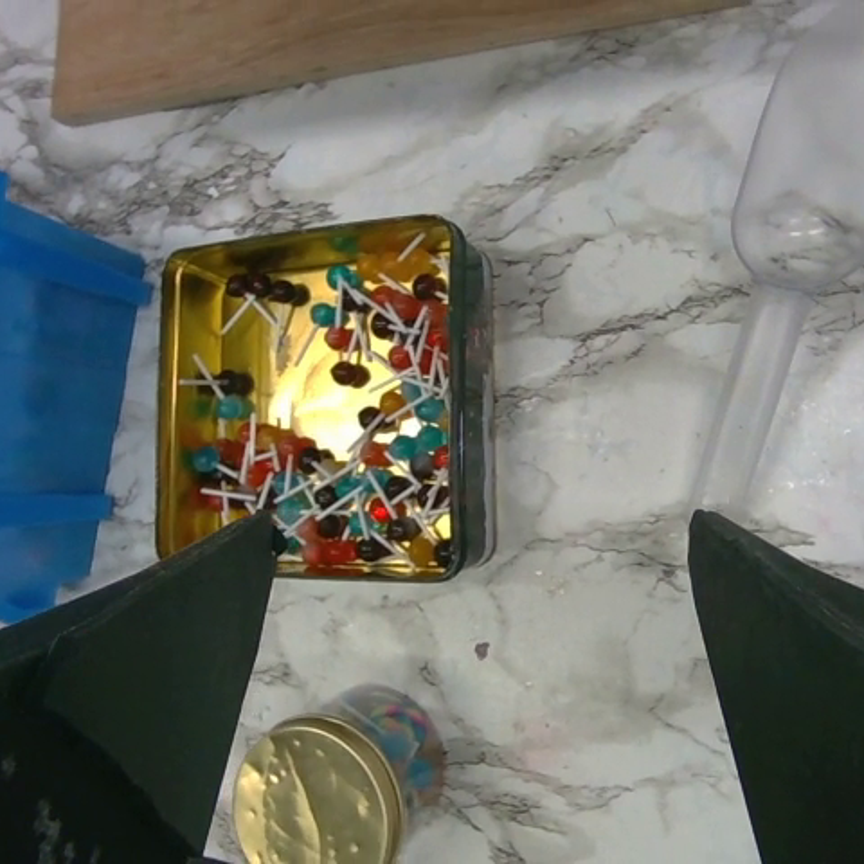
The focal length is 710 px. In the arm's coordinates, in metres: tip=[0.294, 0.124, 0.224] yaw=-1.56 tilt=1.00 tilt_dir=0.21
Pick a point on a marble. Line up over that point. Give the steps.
Marble: pixel (585, 157)
Spot straight below the gripper: (624, 518)
Offset right in the picture ≈ -0.014 m
Offset up in the picture ≈ 0.186 m
Picture right, in the arm's axes = (cos(yaw), sin(yaw)) = (cos(-1.56), sin(-1.56)) = (0.011, -1.000)
Picture up, in the arm's axes = (-sin(yaw), cos(yaw)) = (1.000, 0.011)
Move = offset right × picture right + offset up × picture up = -0.014 × (0.011, -1.000) + 0.186 × (1.000, 0.011) = (0.186, 0.016) m
Target = tip + move = (0.294, 0.124) + (0.186, 0.016) = (0.480, 0.140) m
Distance to move = √(0.186² + 0.016²) = 0.187 m
Lined up already (within 0.02 m)? 0.187 ≥ 0.02, so no
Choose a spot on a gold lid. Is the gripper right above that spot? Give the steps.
Gold lid: pixel (317, 792)
Spot straight below the gripper: (624, 518)
Offset right in the picture ≈ -0.131 m
Offset up in the picture ≈ -0.122 m
Picture right, in the arm's axes = (cos(yaw), sin(yaw)) = (cos(-1.56), sin(-1.56)) = (0.011, -1.000)
Picture up, in the arm's axes = (-sin(yaw), cos(yaw)) = (1.000, 0.011)
Move = offset right × picture right + offset up × picture up = -0.131 × (0.011, -1.000) + (-0.122) × (1.000, 0.011) = (-0.123, 0.130) m
Target = tip + move = (0.294, 0.124) + (-0.123, 0.130) = (0.171, 0.254) m
Distance to move = √((-0.123)² + 0.130²) = 0.179 m
Lined up (within 0.02 m)? 0.179 ≥ 0.02, so no
